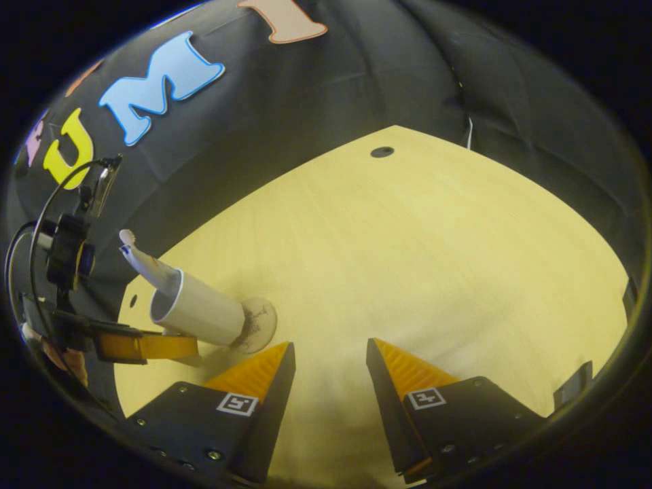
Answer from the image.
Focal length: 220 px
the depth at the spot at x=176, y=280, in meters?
0.183 meters
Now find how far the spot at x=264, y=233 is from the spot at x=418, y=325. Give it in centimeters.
30.4 centimeters
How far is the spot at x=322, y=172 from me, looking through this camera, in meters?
0.467 meters
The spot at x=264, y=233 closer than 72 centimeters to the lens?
yes
